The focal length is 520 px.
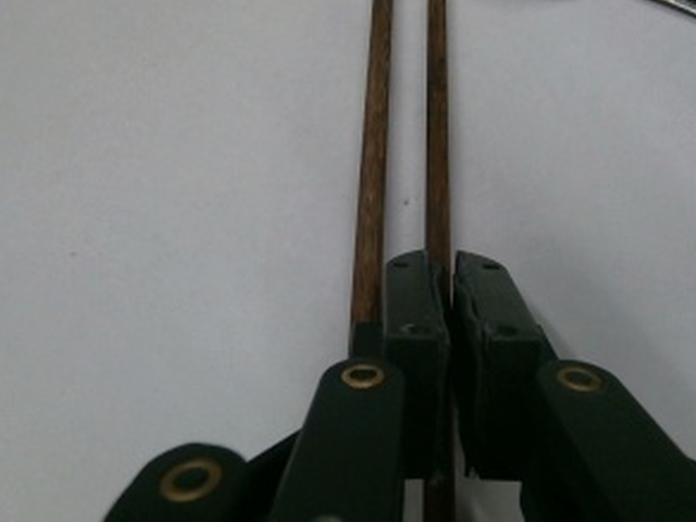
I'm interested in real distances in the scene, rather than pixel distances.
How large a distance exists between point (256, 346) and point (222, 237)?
0.027m

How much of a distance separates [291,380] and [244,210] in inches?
1.62

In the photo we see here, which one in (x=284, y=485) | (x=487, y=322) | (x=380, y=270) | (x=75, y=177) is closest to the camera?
(x=284, y=485)

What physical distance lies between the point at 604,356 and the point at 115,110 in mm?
131

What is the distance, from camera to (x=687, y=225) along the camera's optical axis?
0.363 ft

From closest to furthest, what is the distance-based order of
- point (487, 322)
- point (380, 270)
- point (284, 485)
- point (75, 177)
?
point (284, 485) < point (487, 322) < point (380, 270) < point (75, 177)

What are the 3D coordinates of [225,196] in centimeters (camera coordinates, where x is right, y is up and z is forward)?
(-2.9, 1.5, 12.5)

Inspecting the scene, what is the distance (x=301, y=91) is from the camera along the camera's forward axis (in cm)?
13.4

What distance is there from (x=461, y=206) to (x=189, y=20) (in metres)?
0.093

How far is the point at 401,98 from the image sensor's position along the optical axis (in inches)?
5.12

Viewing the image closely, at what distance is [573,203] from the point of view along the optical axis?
115 millimetres

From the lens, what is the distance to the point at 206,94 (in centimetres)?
13.6

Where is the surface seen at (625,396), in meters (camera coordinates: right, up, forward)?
(0.035, -0.017, 0.062)

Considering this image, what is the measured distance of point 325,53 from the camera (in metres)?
0.138

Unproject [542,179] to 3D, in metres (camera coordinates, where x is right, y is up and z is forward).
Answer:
(0.046, 0.019, 0.118)

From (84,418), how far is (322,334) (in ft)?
0.167

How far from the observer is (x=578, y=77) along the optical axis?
0.418 feet

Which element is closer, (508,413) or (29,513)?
(508,413)

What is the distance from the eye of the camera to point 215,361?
0.111 m

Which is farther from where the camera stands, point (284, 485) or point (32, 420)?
point (32, 420)

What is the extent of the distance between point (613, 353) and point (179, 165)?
0.353 feet

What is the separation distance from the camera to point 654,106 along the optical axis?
0.401 ft

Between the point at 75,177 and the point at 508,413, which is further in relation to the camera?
the point at 75,177
